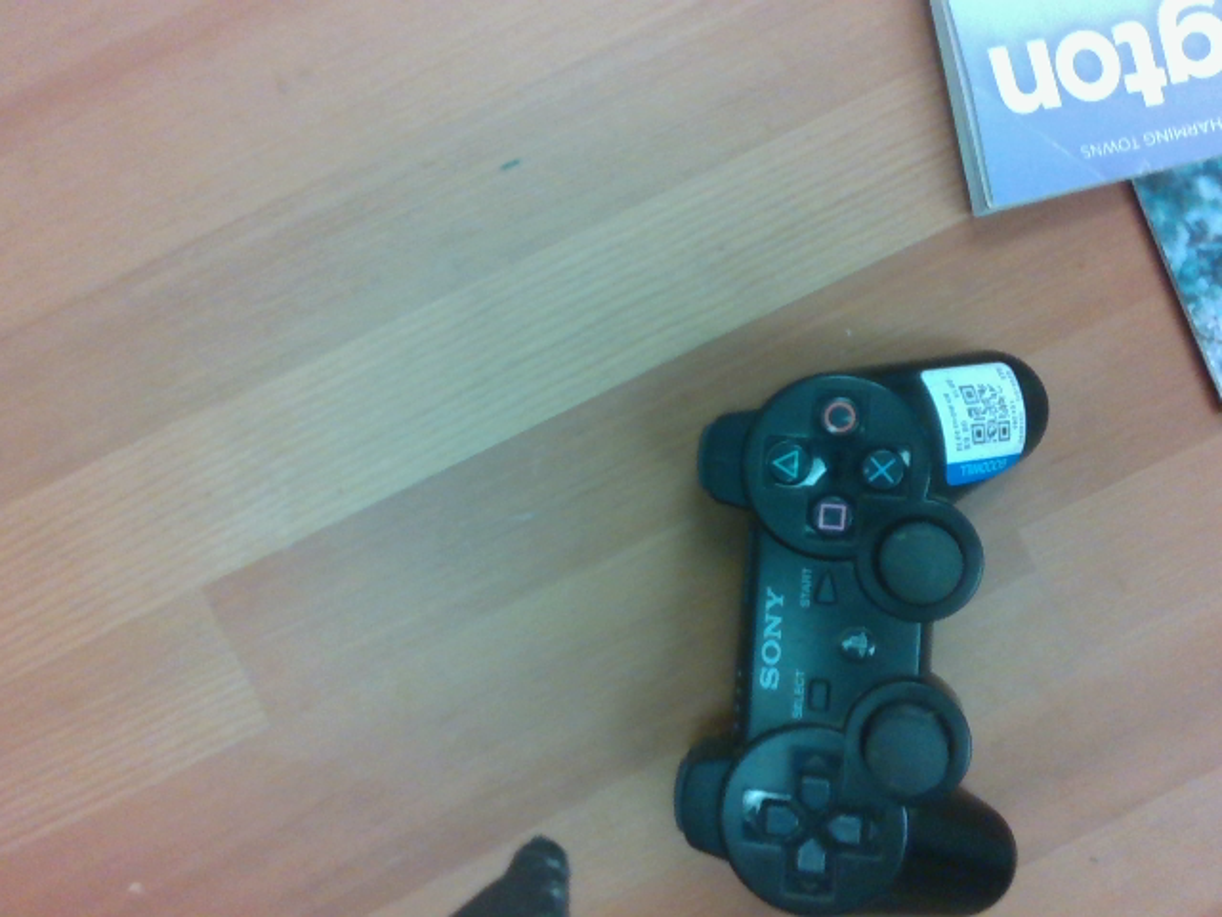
the blue-white sticker physical width	2.1 centimeters
the gamepad near (833, 803) z-depth	27.1 centimeters
the gamepad near (833, 803) to the blue-white sticker near (978, 400) straight line	10.1 centimeters
